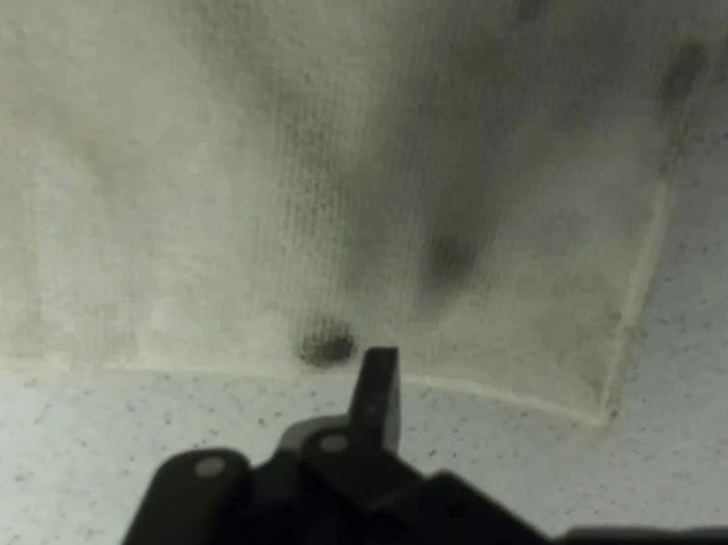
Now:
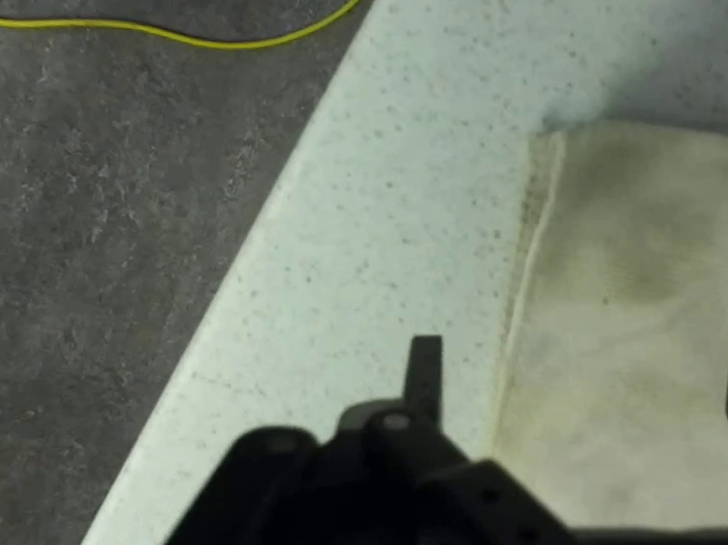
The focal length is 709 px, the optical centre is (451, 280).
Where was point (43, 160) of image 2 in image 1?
out of view
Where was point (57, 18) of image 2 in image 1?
out of view
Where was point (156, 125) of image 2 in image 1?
out of view
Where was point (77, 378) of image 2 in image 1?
out of view
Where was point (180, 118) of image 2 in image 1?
out of view
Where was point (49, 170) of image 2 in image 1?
out of view
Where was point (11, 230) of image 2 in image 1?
out of view
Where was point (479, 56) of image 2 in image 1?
out of view
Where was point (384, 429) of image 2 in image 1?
on the gripper
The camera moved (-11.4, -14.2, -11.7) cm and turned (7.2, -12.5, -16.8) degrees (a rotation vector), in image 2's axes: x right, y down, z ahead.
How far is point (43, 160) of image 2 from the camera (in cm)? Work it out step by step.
Same point in image 1: out of view, so can't triangulate
Depth by eye ≈ 123.1 cm
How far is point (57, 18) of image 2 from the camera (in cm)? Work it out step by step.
Same point in image 1: out of view, so can't triangulate
Depth by eye ≈ 113.1 cm
